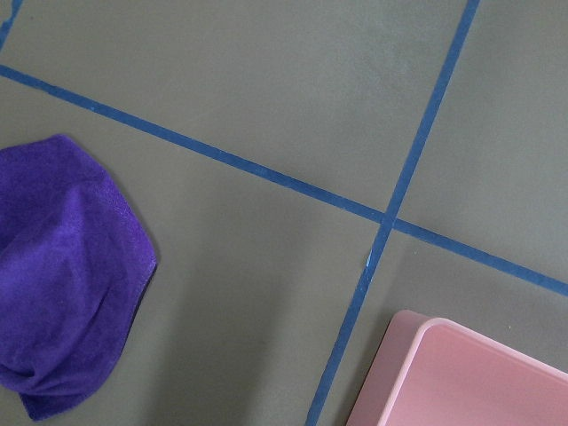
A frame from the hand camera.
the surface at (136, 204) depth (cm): 37.6
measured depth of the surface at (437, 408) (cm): 34.5
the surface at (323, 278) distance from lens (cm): 36.0
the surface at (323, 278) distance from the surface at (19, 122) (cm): 32.0
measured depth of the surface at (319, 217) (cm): 36.4
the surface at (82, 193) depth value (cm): 36.1
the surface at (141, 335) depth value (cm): 36.7
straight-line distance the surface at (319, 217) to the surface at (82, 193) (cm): 20.9
